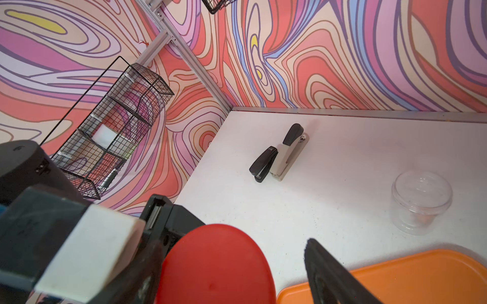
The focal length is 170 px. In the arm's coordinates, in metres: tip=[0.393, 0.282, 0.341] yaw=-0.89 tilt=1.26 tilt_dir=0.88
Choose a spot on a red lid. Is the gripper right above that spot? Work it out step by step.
Red lid: at (216, 262)
Where the gripper would land: (239, 250)
Error right in the image ~ -0.010 m
Error up in the image ~ -0.006 m
Image right, in the arm's axes = (cos(yaw), sin(yaw)) = (cos(-0.89), sin(-0.89)) = (0.629, -0.777)
Image up, in the arm's axes = (-sin(yaw), cos(yaw)) = (0.777, 0.629)
Move = error right * image right + error up * image up = -0.010 * (0.629, -0.777) + (-0.006) * (0.777, 0.629) = (-0.011, 0.004) m
Goal = tip + move = (0.393, 0.282) + (-0.011, 0.004) = (0.382, 0.286) m
Distance to move = sqrt((-0.011)**2 + 0.004**2) = 0.012 m
Lined up (within 0.02 m)? 0.012 < 0.02, so yes
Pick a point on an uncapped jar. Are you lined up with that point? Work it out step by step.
Uncapped jar: at (421, 203)
Where the gripper would land: (239, 250)
Error right in the image ~ 0.152 m
Error up in the image ~ 0.076 m
Image right, in the arm's axes = (cos(yaw), sin(yaw)) = (cos(-0.89), sin(-0.89)) = (0.629, -0.777)
Image up, in the arm's axes = (-sin(yaw), cos(yaw)) = (0.777, 0.629)
Move = error right * image right + error up * image up = 0.152 * (0.629, -0.777) + 0.076 * (0.777, 0.629) = (0.155, -0.070) m
Goal = tip + move = (0.393, 0.282) + (0.155, -0.070) = (0.548, 0.212) m
Distance to move = sqrt(0.155**2 + (-0.070)**2) = 0.170 m
Lined up (within 0.02 m)? 0.170 >= 0.02, so no
